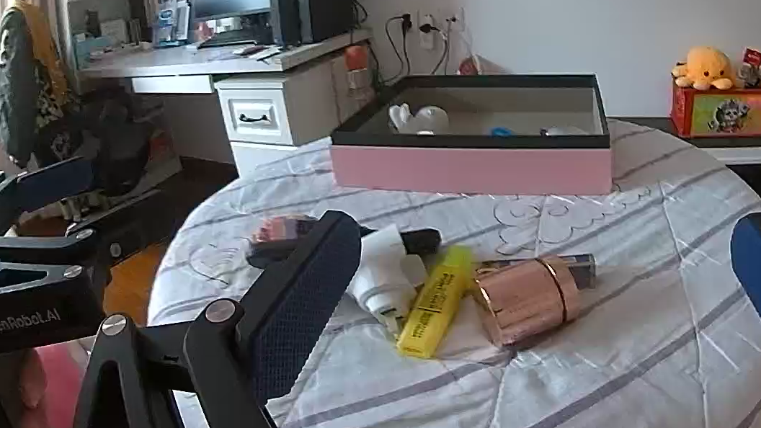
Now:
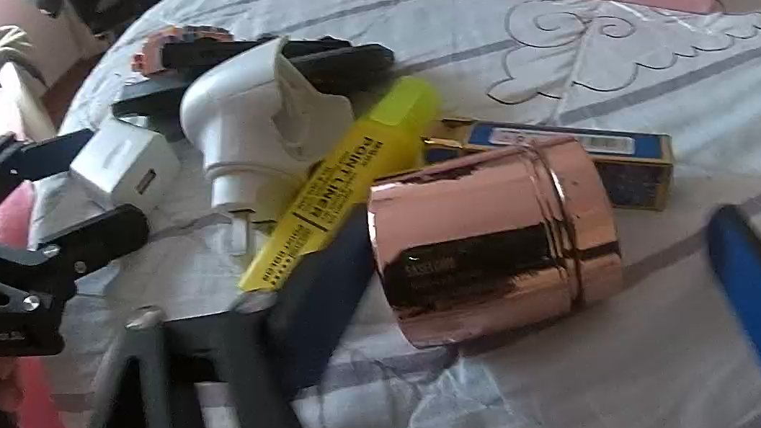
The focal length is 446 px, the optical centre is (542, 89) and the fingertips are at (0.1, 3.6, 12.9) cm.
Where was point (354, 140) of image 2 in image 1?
[438, 275]
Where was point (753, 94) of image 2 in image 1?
[637, 231]
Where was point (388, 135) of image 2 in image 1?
[455, 271]
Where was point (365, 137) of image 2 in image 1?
[443, 273]
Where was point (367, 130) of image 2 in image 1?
[443, 270]
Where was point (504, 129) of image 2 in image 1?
[515, 260]
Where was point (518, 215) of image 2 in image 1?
[538, 283]
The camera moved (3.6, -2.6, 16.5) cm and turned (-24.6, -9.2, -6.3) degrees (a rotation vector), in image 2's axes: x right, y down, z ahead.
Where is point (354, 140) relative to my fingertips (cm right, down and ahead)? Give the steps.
Same point in image 1: (438, 275)
Lens distortion: noticeable, but triangulation still works here
Corrected for the turn = (438, 275) rotated by (24.6, 9.2, 6.3) degrees = (509, 64)
Shift in x = 509 - 354 = 155 px
Pixels from centre = 509 - 542 = -33 px
Depth = (focal length * move right - pixels from centre * move ahead) / shift = (446 * 3.6 - (-33) * 16.5) / 155 = (1605.6 - (-544.5)) / 155 = 2150.1 / 155 = 13.9 cm
Right of the camera ~ -6.3 cm
Down from the camera ~ 1.7 cm
Offset = (right, down, depth) - fingertips = (-6.3, 1.7, 13.9) - (0.1, 3.6, 12.9) = (-6.4, -1.9, 1.0) cm
Between the fingers? no
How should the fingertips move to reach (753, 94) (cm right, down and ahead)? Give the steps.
Same point in image 1: (637, 231)
Lens distortion: too large to triangulate
Depth by eye ~ 17.6 cm
Right of the camera ~ 9.1 cm
Down from the camera ~ 0.2 cm
Offset = (right, down, depth) - fingertips = (9.1, 0.2, 17.6) - (0.1, 3.6, 12.9) = (9.0, -3.4, 4.7) cm
Between the fingers? no
